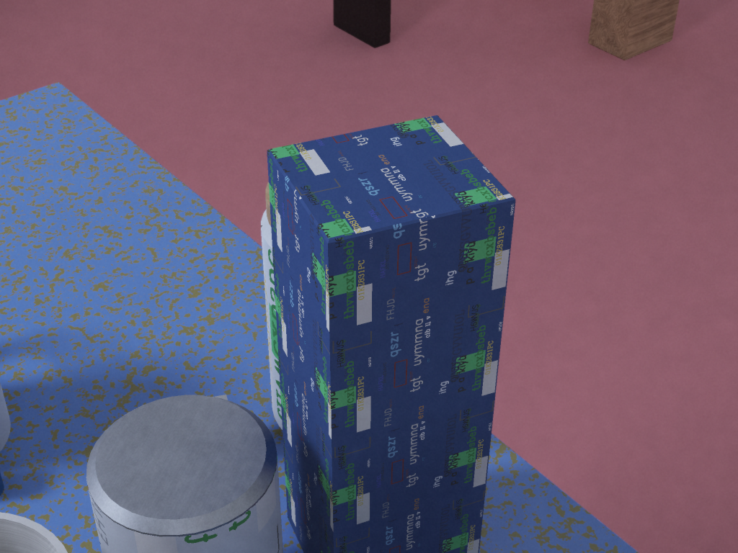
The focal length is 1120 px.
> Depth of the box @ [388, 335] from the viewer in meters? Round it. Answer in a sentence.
The box @ [388, 335] lies at roughly 0.41 m from the camera.
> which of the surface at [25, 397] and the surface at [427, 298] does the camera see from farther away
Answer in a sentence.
From the camera's viewpoint, the farther of the surface at [25, 397] and the surface at [427, 298] is the surface at [25, 397].
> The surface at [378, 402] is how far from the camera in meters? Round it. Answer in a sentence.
The z-distance from the camera to the surface at [378, 402] is 0.43 m.
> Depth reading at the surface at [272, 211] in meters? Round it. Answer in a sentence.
Relative to the camera, the surface at [272, 211] sits at a depth of 0.44 m.
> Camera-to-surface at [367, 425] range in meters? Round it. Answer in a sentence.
Seen from the camera, the surface at [367, 425] lies at a depth of 0.44 m.
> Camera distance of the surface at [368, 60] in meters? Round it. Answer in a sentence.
Seen from the camera, the surface at [368, 60] lies at a depth of 2.84 m.
